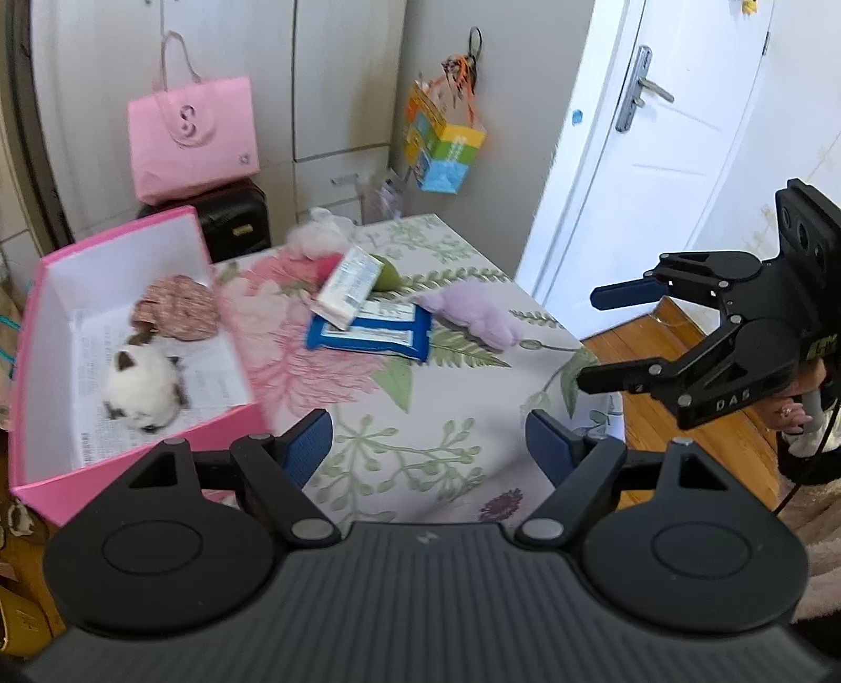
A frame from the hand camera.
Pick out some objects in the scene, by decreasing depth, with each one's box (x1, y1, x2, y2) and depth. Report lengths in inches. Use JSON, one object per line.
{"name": "white door", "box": [545, 0, 772, 338], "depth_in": 36.5}
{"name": "white door", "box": [294, 0, 406, 160], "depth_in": 35.9}
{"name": "black suitcase", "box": [138, 179, 271, 263], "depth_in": 32.4}
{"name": "colorful gift bag", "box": [404, 75, 486, 194], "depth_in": 31.9}
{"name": "white door", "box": [163, 0, 296, 244], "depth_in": 28.6}
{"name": "pink tote bag", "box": [128, 31, 260, 205], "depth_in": 28.4}
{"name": "white plush toy", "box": [286, 208, 354, 260], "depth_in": 18.6}
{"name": "green plush toy", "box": [372, 255, 402, 292], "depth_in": 18.0}
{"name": "purple plush toy", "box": [415, 280, 521, 350], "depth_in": 16.7}
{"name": "blue wipes package", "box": [306, 301, 432, 363], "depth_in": 16.1}
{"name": "white small box", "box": [311, 245, 383, 331], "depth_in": 15.1}
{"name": "brown scrunchie", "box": [131, 275, 219, 341], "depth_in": 13.7}
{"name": "white plush toy", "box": [104, 345, 187, 433], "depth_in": 10.2}

